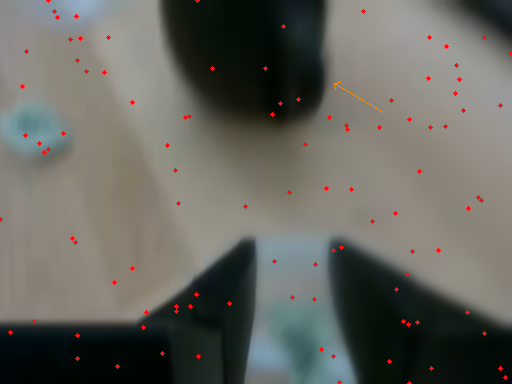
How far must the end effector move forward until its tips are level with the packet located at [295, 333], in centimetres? 4.8 cm
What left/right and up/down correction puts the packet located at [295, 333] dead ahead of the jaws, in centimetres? Right by 0.9 cm, then down by 7.7 cm
